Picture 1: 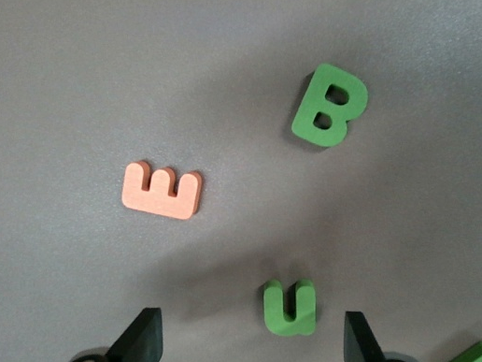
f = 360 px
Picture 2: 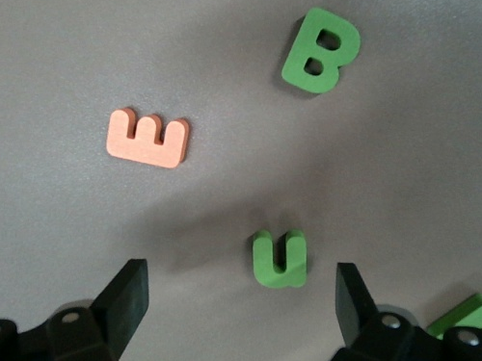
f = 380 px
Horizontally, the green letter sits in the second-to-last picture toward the right.
